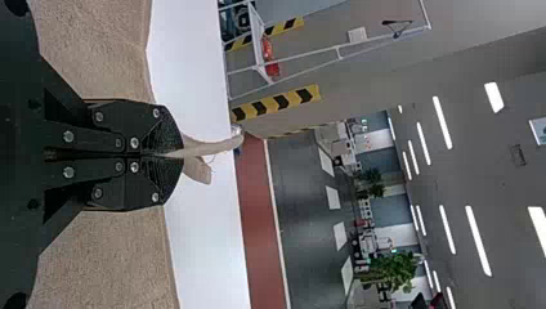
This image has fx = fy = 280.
distance camera the spot at 240,67
Roughly is fine. 239cm.
Is the spot at 255,26 further back in the scene than the spot at 486,294? Write 1 for yes and 0 for no. 0
Which is closer: the spot at 434,126, the spot at 437,81? The spot at 437,81.
What's the distance to the spot at 349,274 from the camera position? Roughly is fine. 700cm.
how far apart the spot at 486,294 and the spot at 210,68
Roughly is fine. 720cm.
Is the spot at 210,68 nearer than 100cm to the camera or not? Write 1 for yes and 0 for no. 1
Find the distance between the spot at 437,81 and the spot at 240,67. Roughly is fine. 161cm.
